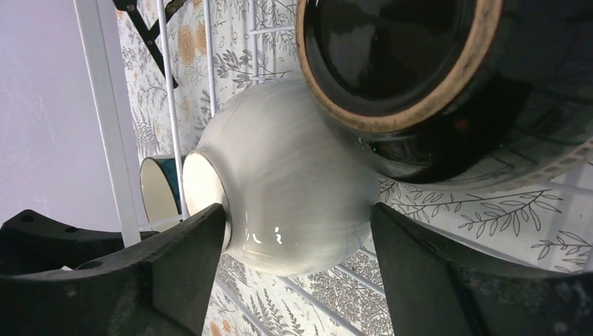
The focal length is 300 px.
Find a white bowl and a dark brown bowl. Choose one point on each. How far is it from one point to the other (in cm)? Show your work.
White bowl: pixel (270, 166), depth ≈ 13.0 cm
Dark brown bowl: pixel (454, 78), depth ≈ 6.0 cm
Gap in the image plane ≈ 4.6 cm
Depth gap = 13.0 - 6.0 = 7.0 cm
Straight-line distance = √(gap in the image plane² + depth gap²) = √(4.6² + 7.0²) = 8.4 cm
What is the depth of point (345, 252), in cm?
14.7
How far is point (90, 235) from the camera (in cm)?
22.6
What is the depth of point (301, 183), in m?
0.130
